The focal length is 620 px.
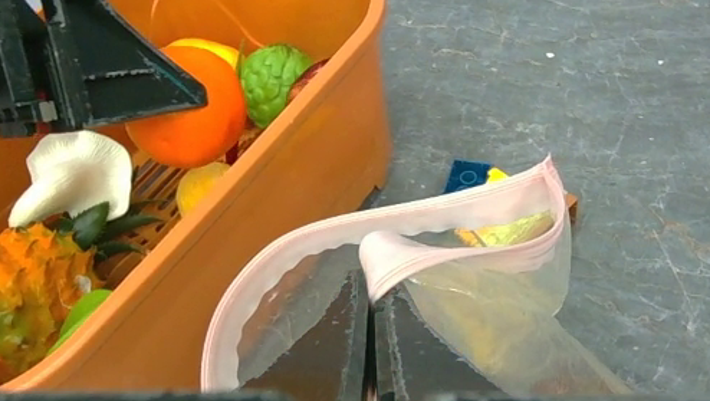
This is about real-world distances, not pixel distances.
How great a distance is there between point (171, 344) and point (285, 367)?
27.8 centimetres

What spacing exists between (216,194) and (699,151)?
38.1 cm

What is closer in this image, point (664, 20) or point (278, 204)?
point (278, 204)

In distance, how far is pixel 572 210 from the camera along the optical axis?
1.479 feet

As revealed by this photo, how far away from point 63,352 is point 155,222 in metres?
0.233

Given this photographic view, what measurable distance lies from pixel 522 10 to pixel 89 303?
0.494 meters

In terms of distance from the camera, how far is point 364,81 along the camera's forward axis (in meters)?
0.419

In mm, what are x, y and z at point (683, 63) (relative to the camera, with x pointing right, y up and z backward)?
(294, 122, -544)

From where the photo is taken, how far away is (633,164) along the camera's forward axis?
48.8cm

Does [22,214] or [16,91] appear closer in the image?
[16,91]

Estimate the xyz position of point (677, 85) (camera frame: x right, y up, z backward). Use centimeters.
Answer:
(28.1, 10.0, -52.9)

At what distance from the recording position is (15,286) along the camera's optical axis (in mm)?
388

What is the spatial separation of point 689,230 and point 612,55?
0.665 feet

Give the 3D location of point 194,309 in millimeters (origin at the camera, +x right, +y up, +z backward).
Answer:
(-89, -61, -350)

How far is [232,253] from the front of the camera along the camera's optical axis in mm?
360

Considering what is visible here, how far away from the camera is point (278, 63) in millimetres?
510

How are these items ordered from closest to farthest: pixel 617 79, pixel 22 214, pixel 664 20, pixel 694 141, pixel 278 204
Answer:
pixel 278 204 → pixel 22 214 → pixel 694 141 → pixel 617 79 → pixel 664 20

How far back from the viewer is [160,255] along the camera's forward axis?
309 millimetres

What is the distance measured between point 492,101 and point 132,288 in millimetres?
376

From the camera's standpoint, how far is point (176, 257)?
1.031 feet

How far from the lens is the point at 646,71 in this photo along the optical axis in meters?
0.548

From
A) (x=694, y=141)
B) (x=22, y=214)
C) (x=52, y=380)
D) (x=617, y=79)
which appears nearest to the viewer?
(x=52, y=380)
